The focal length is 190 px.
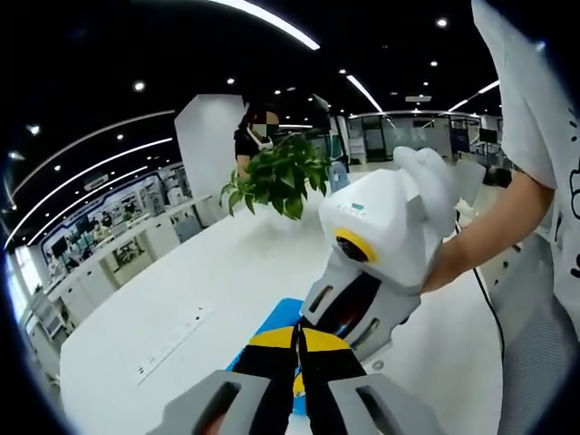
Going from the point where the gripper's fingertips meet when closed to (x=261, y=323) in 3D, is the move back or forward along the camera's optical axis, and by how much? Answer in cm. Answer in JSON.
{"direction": "forward", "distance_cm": 22.1}

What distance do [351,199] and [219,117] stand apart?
3312 mm

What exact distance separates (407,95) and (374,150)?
6.850 feet

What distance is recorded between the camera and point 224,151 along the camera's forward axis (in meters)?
2.671

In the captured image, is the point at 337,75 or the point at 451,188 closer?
the point at 451,188

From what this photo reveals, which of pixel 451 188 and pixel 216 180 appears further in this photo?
pixel 216 180

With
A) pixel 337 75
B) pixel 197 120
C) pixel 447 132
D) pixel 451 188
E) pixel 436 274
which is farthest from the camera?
pixel 447 132

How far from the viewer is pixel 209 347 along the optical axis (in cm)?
28.8

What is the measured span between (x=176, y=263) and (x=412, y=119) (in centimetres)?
615.6

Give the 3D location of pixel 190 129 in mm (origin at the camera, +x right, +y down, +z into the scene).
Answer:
(-1811, -1725, 2443)

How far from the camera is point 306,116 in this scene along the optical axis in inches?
159.48

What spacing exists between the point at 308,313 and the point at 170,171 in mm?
5115

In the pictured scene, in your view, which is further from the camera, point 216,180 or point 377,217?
point 216,180

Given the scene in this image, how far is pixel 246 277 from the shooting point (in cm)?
48.7

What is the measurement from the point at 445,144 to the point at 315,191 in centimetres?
553.0

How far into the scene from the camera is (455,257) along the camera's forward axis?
0.128 meters

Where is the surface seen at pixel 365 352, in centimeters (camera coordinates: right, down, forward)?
(4.7, 8.5, 11.1)

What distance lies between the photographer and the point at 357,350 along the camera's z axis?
116 mm

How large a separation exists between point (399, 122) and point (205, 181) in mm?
5258

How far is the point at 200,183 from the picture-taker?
284.6 centimetres

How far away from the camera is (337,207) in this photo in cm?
10.2

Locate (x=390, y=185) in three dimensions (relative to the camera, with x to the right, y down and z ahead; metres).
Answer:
(0.049, -0.026, 0.094)

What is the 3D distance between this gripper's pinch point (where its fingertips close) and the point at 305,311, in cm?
3.7

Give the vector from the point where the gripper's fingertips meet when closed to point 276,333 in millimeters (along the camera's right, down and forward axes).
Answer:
(-17, -2, -18)

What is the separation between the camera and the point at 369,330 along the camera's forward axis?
11.9 cm

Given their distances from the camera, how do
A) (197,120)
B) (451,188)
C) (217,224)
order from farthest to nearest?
(197,120)
(217,224)
(451,188)

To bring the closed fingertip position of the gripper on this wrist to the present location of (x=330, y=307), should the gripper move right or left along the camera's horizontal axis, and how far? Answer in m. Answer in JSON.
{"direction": "right", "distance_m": 0.020}
